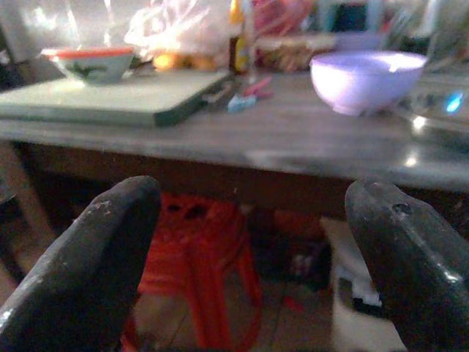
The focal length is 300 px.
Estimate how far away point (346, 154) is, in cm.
30.0
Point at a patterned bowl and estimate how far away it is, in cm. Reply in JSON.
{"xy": [88, 62], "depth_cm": 49.3}
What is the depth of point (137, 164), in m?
0.359
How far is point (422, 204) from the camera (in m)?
0.075
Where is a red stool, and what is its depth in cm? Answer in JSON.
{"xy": [205, 243], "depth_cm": 56.5}
